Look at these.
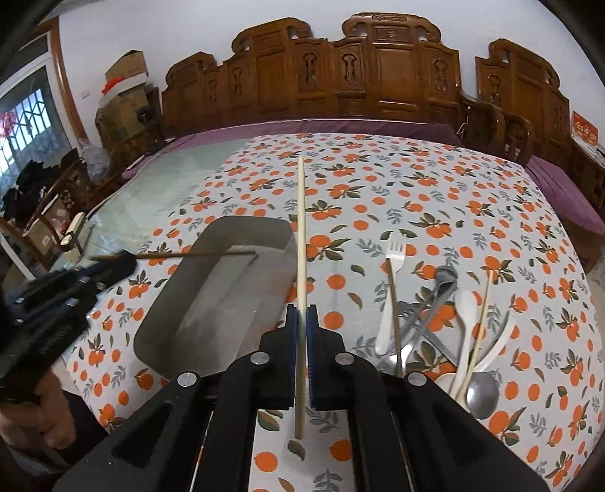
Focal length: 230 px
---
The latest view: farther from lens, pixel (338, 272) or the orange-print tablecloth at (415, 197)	the orange-print tablecloth at (415, 197)
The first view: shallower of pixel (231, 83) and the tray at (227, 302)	the tray at (227, 302)
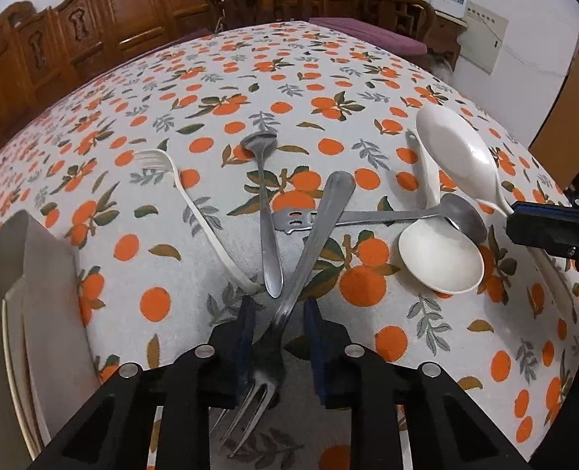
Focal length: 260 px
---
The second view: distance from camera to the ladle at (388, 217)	0.159 metres
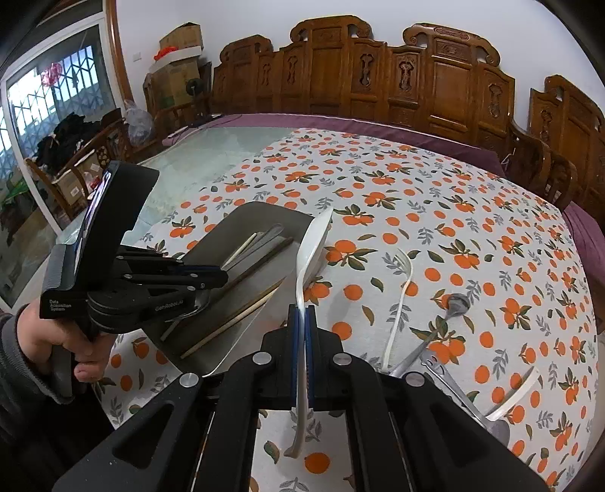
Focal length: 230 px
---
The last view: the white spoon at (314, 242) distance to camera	0.148 metres
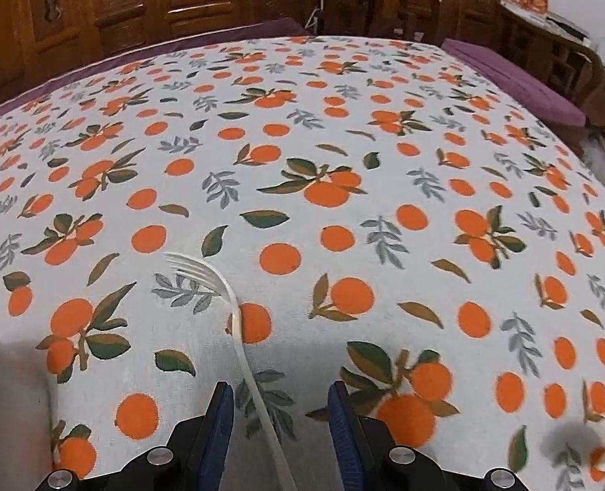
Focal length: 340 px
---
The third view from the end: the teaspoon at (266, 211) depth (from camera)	0.162 metres
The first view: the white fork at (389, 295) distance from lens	0.242 metres
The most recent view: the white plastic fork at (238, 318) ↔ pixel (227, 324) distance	0.006 metres
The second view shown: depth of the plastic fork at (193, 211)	0.158 metres
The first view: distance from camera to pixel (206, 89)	1.234 metres
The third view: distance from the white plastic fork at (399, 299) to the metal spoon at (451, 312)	0.066 metres
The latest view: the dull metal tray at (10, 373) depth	0.097 metres
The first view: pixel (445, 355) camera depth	0.183 metres
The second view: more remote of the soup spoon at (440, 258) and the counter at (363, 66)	the counter
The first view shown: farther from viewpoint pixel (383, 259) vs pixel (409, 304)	pixel (383, 259)
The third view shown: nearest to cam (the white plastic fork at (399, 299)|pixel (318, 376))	pixel (318, 376)
